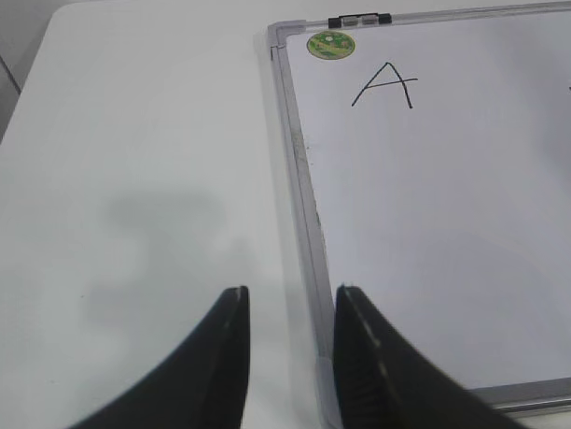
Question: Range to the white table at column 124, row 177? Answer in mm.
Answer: about 417 millimetres

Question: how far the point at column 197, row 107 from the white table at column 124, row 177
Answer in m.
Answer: about 0.109 metres

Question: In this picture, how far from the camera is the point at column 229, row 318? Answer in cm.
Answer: about 9.8 centimetres

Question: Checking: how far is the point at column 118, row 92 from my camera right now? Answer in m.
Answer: about 0.489 metres

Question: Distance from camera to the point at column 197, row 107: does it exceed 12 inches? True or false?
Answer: true

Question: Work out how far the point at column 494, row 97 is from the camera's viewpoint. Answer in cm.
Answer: about 46.8 centimetres

